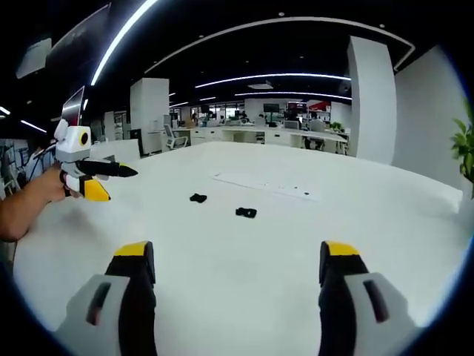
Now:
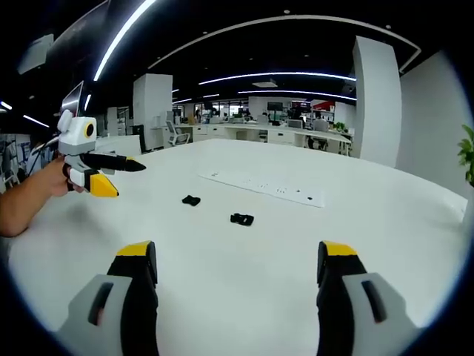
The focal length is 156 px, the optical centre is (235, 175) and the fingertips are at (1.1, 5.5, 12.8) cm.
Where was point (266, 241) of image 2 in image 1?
[269, 231]
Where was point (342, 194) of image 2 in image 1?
[338, 190]
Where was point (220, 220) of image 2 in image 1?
[226, 214]
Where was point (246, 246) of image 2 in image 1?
[249, 240]
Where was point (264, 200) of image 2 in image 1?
[266, 196]
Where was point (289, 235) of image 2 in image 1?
[290, 226]
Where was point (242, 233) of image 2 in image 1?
[246, 227]
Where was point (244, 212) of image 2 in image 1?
[247, 206]
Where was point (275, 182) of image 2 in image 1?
[275, 181]
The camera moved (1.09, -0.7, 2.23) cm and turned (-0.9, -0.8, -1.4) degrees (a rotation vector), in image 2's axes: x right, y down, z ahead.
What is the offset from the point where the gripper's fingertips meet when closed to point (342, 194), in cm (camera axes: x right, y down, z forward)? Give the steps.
In image 1: (338, 190)
Lens distortion: too large to triangulate
Depth ≈ 28.1 cm
Right of the camera ≈ 23.2 cm
Down from the camera ≈ 4.1 cm
From the fingertips = (right, down, depth) - fingertips = (23.2, 4.1, 28.1) - (1.1, 5.5, 12.8) = (22.1, -1.4, 15.3) cm
Would closing now pinch that exact spot? no
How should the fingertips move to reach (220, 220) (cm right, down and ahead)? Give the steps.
In image 1: (226, 214)
Lens distortion: small
With the camera's turn undone = (226, 214) rotated by (0.9, 0.8, 1.4) degrees = (227, 211)
Shift in y = 211 - 220 = -9 px, too small to triangulate
Depth ≈ 21.9 cm
Right of the camera ≈ -2.3 cm
Down from the camera ≈ 6.5 cm
From the fingertips = (right, down, depth) - fingertips = (-2.3, 6.5, 21.9) - (1.1, 5.5, 12.8) = (-3.4, 1.0, 9.1) cm
Would closing now pinch that exact spot? no
